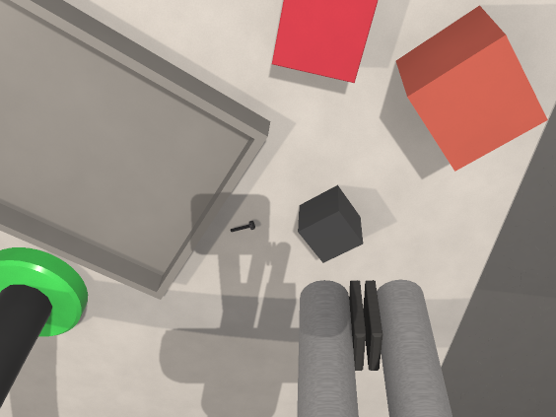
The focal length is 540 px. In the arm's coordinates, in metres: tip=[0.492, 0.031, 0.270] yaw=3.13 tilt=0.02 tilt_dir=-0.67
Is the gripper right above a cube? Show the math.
Cube: at (470, 89)
Spot straight below the gripper: (336, 4)
Offset right in the image ~ 0.075 m
Offset up in the image ~ -0.037 m
Image right, in the arm's axes = (cos(yaw), sin(yaw)) = (cos(3.13), sin(3.13)) = (-1.000, 0.012)
Image up, in the arm's axes = (-sin(yaw), cos(yaw)) = (-0.012, -1.000)
Move = offset right * image right + offset up * image up = 0.075 * (-1.000, 0.012) + (-0.037) * (-0.012, -1.000) = (-0.075, 0.038) m
Goal = tip + move = (0.492, 0.031) + (-0.075, 0.038) = (0.417, 0.069) m
Length of the move = sqrt((-0.075)**2 + 0.038**2) = 0.084 m
Lined up (within 0.02 m)? 0.084 >= 0.02, so no
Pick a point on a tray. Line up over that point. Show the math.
Tray: at (109, 145)
Spot straight below the gripper: (336, 4)
Offset right in the image ~ -0.160 m
Offset up in the image ~ -0.102 m
Image right, in the arm's axes = (cos(yaw), sin(yaw)) = (cos(3.13), sin(3.13)) = (-1.000, 0.012)
Image up, in the arm's axes = (-sin(yaw), cos(yaw)) = (-0.012, -1.000)
Move = offset right * image right + offset up * image up = -0.160 * (-1.000, 0.012) + (-0.102) * (-0.012, -1.000) = (0.161, 0.100) m
Goal = tip + move = (0.492, 0.031) + (0.161, 0.100) = (0.653, 0.131) m
Length of the move = sqrt(0.161**2 + 0.100**2) = 0.190 m
Lined up before moving (within 0.02 m)? 0.190 >= 0.02, so no
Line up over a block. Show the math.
Block: at (323, 36)
Spot straight below the gripper: (336, 4)
Offset right in the image ~ -0.007 m
Offset up in the image ~ -0.018 m
Image right, in the arm's axes = (cos(yaw), sin(yaw)) = (cos(3.13), sin(3.13)) = (-1.000, 0.012)
Image up, in the arm's axes = (-sin(yaw), cos(yaw)) = (-0.012, -1.000)
Move = offset right * image right + offset up * image up = -0.007 * (-1.000, 0.012) + (-0.018) * (-0.012, -1.000) = (0.007, 0.018) m
Goal = tip + move = (0.492, 0.031) + (0.007, 0.018) = (0.499, 0.049) m
Length of the move = sqrt(0.007**2 + 0.018**2) = 0.019 m
Lined up before moving (within 0.02 m)? 0.019 < 0.02, so yes
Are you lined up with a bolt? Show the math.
Bolt: at (249, 225)
Spot straight below the gripper: (336, 4)
Offset right in the image ~ -0.064 m
Offset up in the image ~ -0.170 m
Image right, in the arm's axes = (cos(yaw), sin(yaw)) = (cos(3.13), sin(3.13)) = (-1.000, 0.012)
Image up, in the arm's axes = (-sin(yaw), cos(yaw)) = (-0.012, -1.000)
Move = offset right * image right + offset up * image up = -0.064 * (-1.000, 0.012) + (-0.170) * (-0.012, -1.000) = (0.066, 0.169) m
Goal = tip + move = (0.492, 0.031) + (0.066, 0.169) = (0.558, 0.200) m
Length of the move = sqrt(0.066**2 + 0.169**2) = 0.181 m
Lined up (within 0.02 m)? 0.181 >= 0.02, so no
